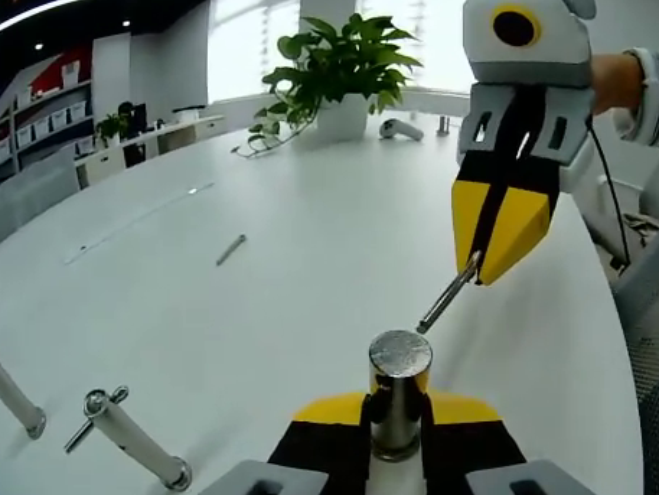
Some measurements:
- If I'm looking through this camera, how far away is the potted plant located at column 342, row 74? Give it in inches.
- Roughly 25.3 inches
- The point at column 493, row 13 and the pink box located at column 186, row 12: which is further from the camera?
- I can't answer that: there isn't a pink box in the photo.
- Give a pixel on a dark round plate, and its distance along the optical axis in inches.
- No dark round plate in view, so I can't say.
